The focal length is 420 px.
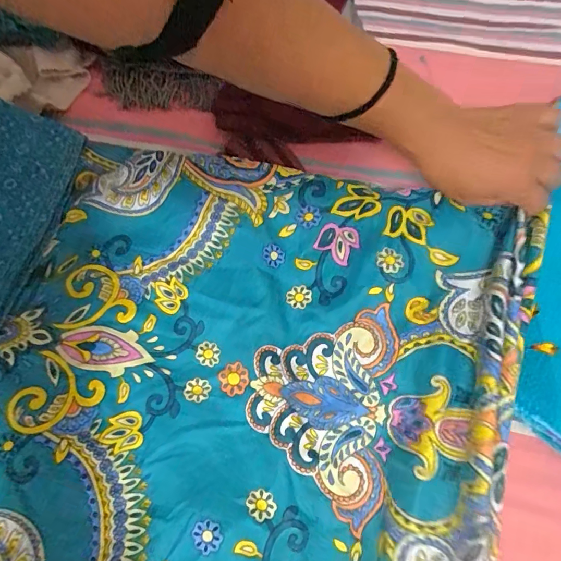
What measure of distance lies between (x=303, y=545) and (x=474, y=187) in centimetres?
32.5

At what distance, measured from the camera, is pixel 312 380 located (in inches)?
15.87

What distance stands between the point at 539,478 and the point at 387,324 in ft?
0.641

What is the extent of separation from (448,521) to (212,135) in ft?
1.619

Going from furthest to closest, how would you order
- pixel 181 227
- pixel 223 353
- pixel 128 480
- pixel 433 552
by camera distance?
pixel 181 227, pixel 223 353, pixel 128 480, pixel 433 552

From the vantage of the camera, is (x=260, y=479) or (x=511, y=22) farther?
(x=511, y=22)

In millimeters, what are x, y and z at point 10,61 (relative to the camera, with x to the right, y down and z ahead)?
(-362, -292, 554)

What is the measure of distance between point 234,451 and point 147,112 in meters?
0.462

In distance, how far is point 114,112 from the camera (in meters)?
0.581

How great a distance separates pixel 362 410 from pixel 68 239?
0.370 meters

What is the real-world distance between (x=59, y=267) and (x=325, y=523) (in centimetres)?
37.9

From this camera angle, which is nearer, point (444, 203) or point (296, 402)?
point (296, 402)

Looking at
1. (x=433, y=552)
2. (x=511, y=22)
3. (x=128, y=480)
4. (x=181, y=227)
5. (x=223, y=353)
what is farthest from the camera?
(x=511, y=22)

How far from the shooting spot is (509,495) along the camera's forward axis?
1.244 feet

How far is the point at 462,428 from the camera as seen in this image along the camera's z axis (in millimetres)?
338

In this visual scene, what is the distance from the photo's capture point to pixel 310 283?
1.423 feet

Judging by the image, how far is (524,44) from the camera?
615 mm

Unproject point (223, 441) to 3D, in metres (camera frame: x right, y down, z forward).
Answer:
(-0.053, 0.149, 0.374)

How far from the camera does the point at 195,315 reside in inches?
16.80

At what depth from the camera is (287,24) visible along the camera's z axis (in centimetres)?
27.1

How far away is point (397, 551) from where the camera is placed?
0.314m

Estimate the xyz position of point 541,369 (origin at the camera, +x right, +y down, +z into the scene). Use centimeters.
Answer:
(24.2, 8.4, 40.2)

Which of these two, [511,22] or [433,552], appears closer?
[433,552]
